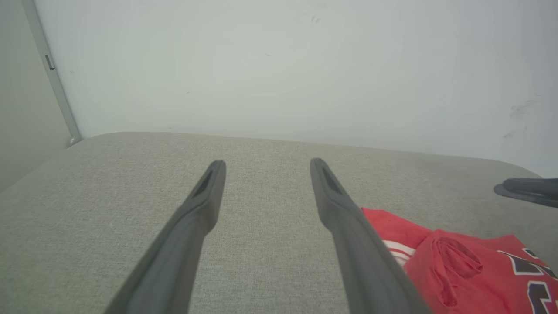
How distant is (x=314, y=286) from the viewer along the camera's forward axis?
20.8 cm

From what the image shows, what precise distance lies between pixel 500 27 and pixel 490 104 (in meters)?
0.224

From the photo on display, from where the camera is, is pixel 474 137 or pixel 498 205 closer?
pixel 498 205

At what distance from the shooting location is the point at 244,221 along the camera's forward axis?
0.263 metres

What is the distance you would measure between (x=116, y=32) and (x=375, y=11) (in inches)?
24.96

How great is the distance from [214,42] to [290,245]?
503 millimetres

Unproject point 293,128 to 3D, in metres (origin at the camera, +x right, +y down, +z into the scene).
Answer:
(0.047, -0.066, 0.643)

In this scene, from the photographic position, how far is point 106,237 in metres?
0.228

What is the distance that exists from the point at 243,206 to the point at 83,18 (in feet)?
2.012

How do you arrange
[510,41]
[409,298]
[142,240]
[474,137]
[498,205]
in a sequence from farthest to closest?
[474,137] → [510,41] → [498,205] → [142,240] → [409,298]

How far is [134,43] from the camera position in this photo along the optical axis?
1.716 feet

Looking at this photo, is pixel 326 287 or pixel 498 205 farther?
pixel 498 205

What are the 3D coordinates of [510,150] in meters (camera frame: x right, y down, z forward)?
(0.833, 0.000, 0.726)

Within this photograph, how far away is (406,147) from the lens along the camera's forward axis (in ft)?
2.284

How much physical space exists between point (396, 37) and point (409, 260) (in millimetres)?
545

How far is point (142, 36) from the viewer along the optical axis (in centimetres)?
51.7

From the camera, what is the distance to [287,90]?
591mm

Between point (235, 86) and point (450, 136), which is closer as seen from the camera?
point (235, 86)

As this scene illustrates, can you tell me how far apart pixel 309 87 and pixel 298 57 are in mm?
82

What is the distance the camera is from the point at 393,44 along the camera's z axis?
543 mm

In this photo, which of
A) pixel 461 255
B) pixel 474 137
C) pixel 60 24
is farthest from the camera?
pixel 474 137

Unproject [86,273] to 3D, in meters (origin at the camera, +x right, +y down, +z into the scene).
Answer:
(-0.182, 0.117, 0.194)

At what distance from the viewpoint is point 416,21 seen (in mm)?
518
